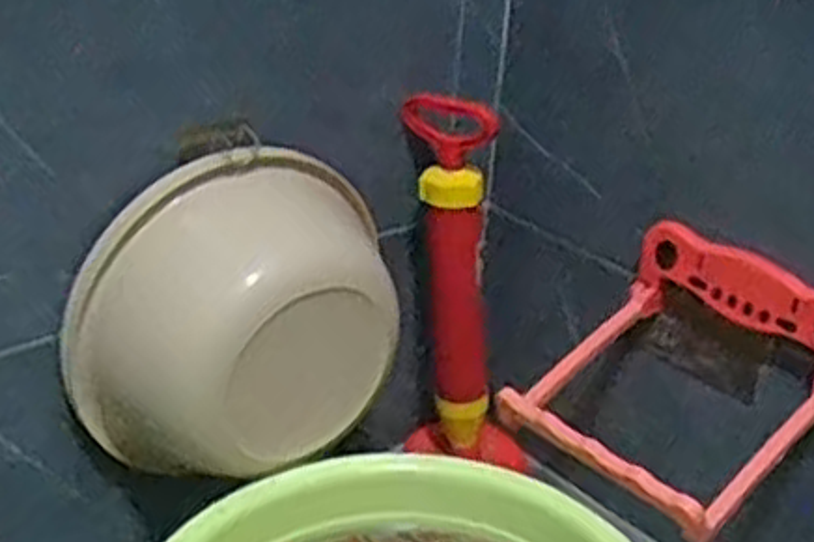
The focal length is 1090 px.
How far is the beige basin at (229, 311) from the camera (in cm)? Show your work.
Edge pixels: (63, 311), (398, 311)
Actual size ≈ 27.6 cm
Apparent size = 398 − 63 = 335 px
Distance = focal length × actual size / apparent size = 1090 × 27.6 / 335 = 89.8 cm
